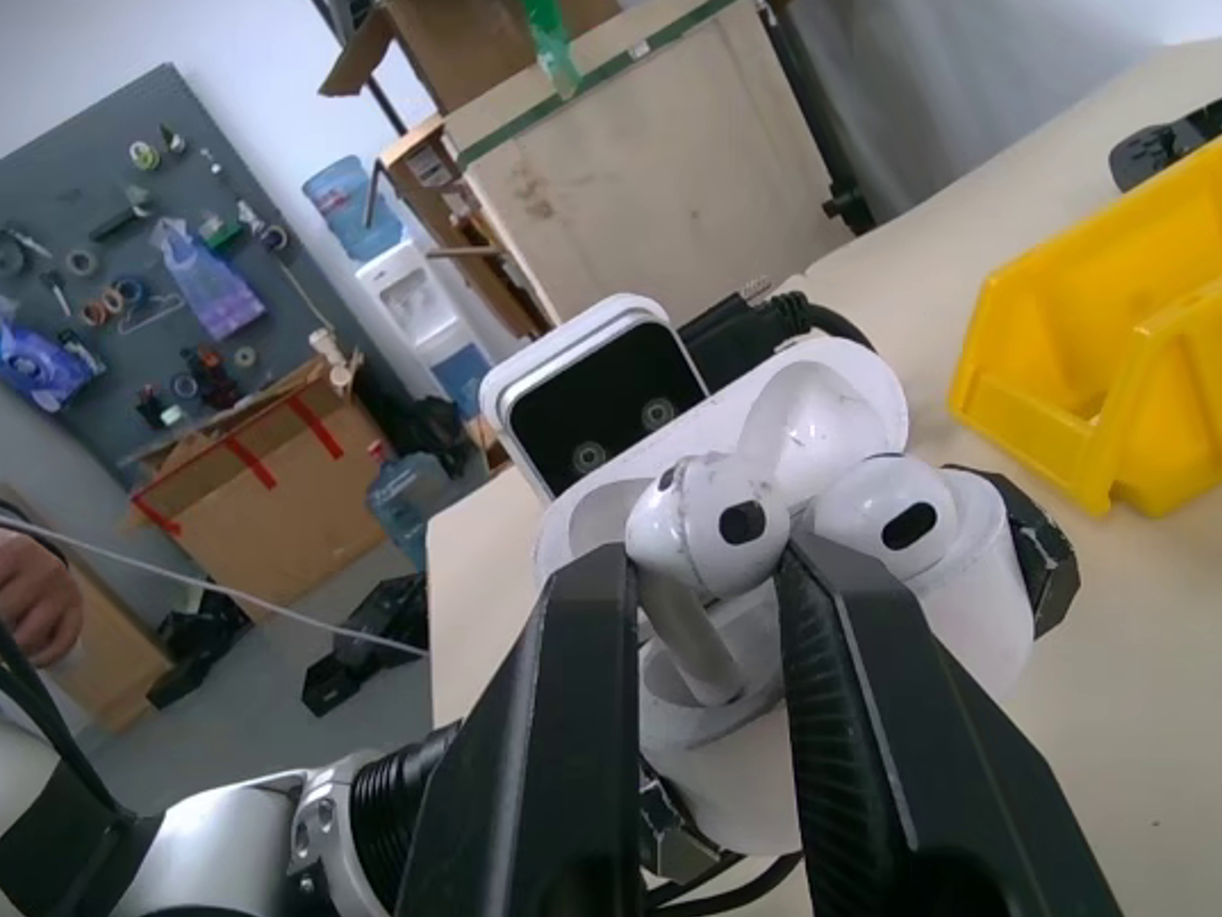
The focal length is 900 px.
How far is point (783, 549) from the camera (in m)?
0.095
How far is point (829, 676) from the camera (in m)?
0.075
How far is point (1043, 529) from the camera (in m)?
0.122
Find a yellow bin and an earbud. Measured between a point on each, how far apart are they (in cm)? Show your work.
Yellow bin: at (1214, 315), depth ≈ 29.5 cm
Earbud: at (708, 526), depth ≈ 9.4 cm
Offset in the image plane ≈ 19.1 cm
Depth offset = 29.5 - 9.4 = 20.1 cm
Total distance = √(offset in the image plane² + depth offset²) = √(19.1² + 20.1²) = 27.7 cm
